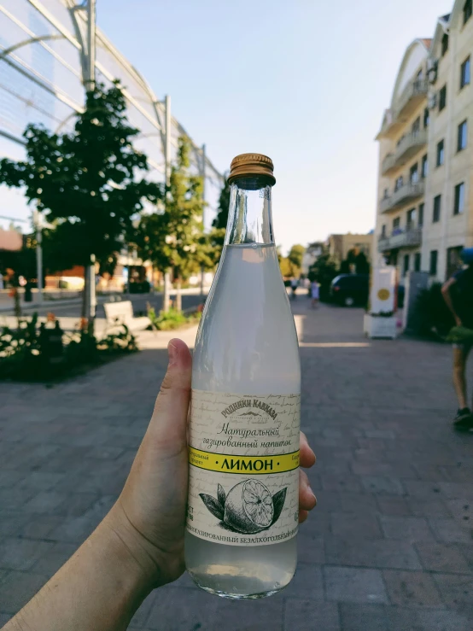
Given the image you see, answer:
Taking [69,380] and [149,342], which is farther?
[149,342]

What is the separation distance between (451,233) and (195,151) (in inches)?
516

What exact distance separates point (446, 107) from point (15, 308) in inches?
880

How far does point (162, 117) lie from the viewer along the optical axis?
19.0 metres

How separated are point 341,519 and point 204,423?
2.53 meters

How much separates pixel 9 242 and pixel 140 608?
39.7 m

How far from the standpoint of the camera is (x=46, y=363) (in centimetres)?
812

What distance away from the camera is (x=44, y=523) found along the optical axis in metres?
3.43

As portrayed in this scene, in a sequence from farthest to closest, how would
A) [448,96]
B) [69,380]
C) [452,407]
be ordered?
[448,96] → [69,380] → [452,407]

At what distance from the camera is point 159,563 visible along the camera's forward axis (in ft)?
5.57

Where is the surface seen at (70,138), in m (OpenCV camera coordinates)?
(-3.16, -3.36, 8.88)

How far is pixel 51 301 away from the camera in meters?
28.8

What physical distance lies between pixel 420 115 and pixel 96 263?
2644 cm

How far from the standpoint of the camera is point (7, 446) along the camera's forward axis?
4.96 metres

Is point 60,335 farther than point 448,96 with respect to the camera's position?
No

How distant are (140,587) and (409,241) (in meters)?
29.3

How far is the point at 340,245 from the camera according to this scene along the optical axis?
7419cm

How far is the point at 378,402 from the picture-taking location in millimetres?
6812

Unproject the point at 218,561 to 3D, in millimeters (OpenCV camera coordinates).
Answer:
(-56, 793, 1506)

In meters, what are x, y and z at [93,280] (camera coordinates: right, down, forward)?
(-3.10, -0.76, 10.12)

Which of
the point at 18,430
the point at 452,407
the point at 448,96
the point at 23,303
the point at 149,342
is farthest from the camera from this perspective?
the point at 23,303

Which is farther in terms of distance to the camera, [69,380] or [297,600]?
[69,380]

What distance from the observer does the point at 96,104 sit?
8844mm
